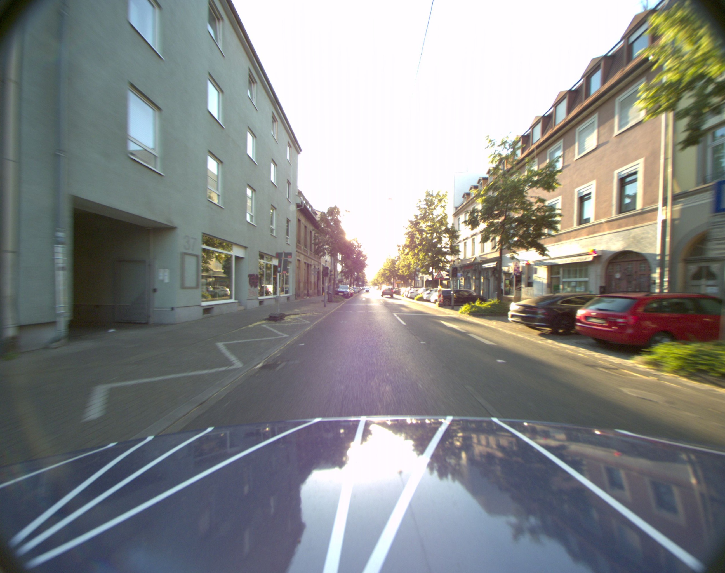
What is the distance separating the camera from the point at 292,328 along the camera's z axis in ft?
33.1

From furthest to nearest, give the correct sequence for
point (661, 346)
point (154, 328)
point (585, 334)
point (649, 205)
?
1. point (649, 205)
2. point (154, 328)
3. point (585, 334)
4. point (661, 346)

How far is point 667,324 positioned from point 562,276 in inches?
475

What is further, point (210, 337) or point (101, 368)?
point (210, 337)

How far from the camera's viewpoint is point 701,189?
9.54 m

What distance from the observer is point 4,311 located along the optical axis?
4433 millimetres

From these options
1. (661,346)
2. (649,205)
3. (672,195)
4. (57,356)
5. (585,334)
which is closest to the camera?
(57,356)

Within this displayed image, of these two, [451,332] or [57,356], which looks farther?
[451,332]

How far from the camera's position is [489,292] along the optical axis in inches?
1079

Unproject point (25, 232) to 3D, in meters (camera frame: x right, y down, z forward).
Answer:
(-6.20, -1.03, 4.66)

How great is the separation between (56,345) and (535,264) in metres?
23.1

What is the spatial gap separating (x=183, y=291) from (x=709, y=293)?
19151 mm

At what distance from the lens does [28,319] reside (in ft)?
15.5

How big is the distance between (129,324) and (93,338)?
1486mm

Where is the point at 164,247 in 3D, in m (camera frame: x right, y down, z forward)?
(-6.48, -1.35, 8.26)

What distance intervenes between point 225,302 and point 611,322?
44.2 ft

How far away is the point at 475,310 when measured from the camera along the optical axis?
14.6m

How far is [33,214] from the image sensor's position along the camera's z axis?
15.6ft

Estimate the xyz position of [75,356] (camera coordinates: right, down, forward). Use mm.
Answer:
(-5959, 1388, 5263)

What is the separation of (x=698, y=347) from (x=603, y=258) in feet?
31.3

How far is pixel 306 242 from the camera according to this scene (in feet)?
88.5

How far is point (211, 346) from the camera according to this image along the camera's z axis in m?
6.71

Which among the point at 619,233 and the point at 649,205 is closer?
the point at 649,205
